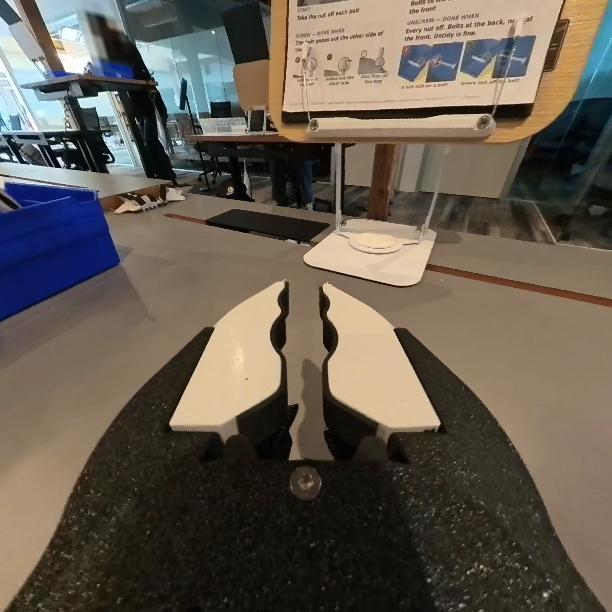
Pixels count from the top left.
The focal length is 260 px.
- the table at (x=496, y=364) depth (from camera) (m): 0.222
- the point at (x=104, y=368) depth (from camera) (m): 0.228
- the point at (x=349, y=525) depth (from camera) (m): 0.043
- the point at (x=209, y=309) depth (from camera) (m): 0.295
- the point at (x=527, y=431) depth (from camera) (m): 0.175
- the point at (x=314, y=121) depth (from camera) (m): 0.329
